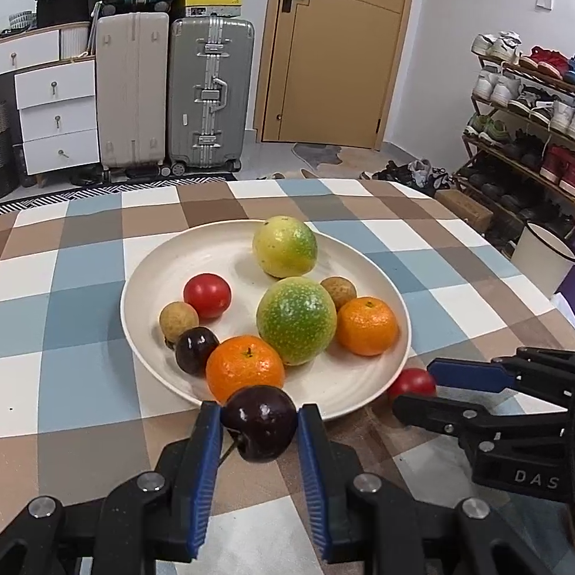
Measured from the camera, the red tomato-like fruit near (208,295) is 23.9 centimeters away.
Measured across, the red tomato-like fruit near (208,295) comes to 3.1 centimeters.
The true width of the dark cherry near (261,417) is 2.4 centimeters.
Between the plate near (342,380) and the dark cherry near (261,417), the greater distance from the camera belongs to the plate.
